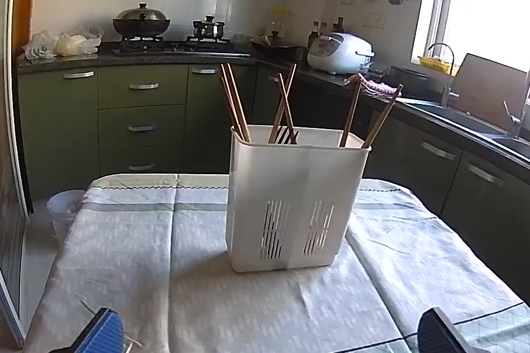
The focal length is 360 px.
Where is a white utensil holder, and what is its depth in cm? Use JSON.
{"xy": [290, 196], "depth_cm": 37.0}
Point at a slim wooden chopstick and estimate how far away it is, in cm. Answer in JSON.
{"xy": [368, 145], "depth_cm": 37.0}
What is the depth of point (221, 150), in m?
2.05
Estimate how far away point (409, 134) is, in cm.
111.5
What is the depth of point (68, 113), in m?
1.49
